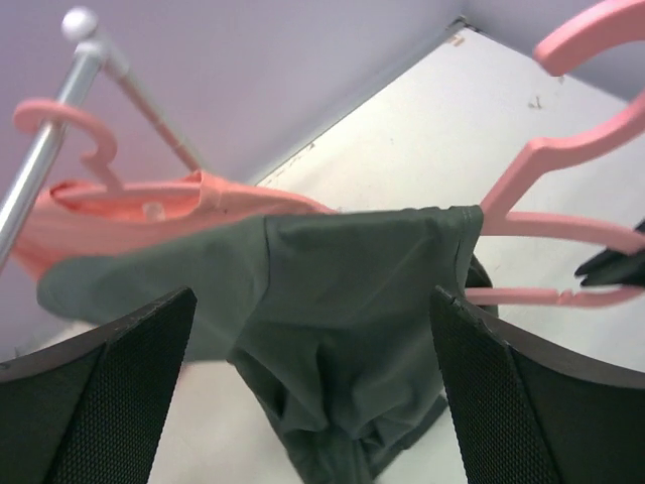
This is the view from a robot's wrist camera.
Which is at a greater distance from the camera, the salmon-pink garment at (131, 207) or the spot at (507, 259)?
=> The spot at (507, 259)
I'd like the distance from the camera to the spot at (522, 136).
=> 0.702 m
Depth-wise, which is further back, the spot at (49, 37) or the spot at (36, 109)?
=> The spot at (49, 37)
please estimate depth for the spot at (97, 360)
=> 0.086 m
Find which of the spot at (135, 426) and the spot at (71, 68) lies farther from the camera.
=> The spot at (71, 68)
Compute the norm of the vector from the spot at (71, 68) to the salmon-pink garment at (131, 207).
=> 0.142 m
